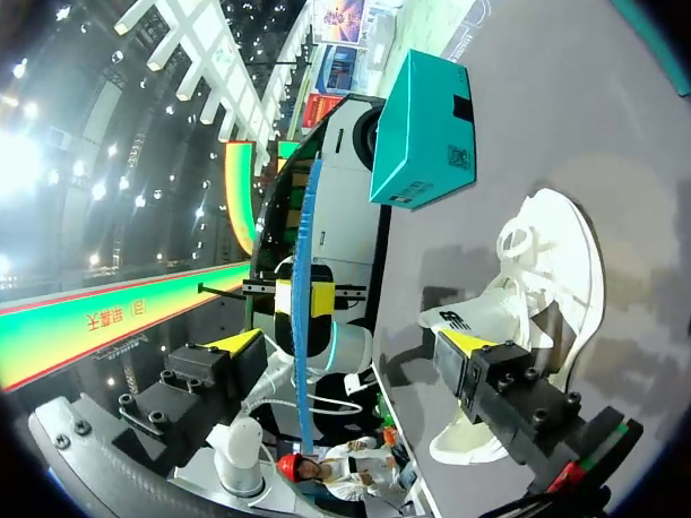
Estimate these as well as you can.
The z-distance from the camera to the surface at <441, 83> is 35.9 cm.
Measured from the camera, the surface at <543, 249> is 15.6 cm away.
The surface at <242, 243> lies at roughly 626.7 cm from the camera.
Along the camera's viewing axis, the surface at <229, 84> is 486.6 cm out.
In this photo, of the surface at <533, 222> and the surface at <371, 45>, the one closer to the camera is the surface at <533, 222>.
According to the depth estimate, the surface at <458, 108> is 36.4 cm from the camera.
